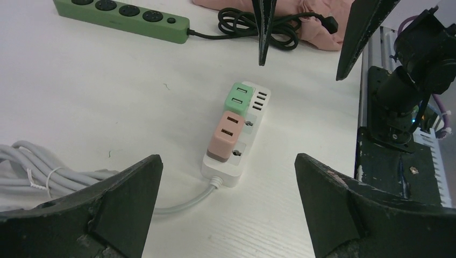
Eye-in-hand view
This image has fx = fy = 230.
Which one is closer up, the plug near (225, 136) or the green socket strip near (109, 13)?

The plug.

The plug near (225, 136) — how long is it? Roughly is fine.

0.06 metres.

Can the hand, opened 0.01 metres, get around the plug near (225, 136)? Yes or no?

No.

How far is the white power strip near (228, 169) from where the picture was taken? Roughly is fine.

0.27 metres.

